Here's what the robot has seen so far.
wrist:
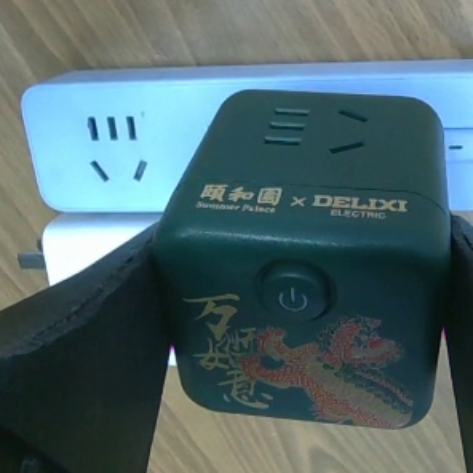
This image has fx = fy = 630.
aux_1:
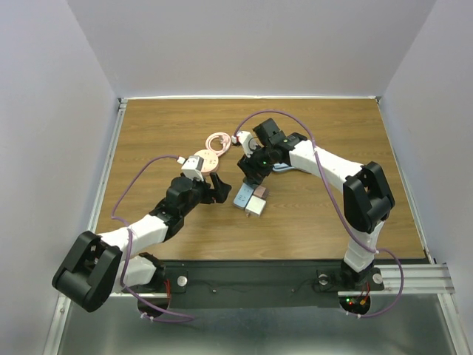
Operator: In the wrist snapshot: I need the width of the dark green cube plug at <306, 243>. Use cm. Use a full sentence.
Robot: The real-world width of the dark green cube plug at <306, 243> is close to 5.5 centimeters.
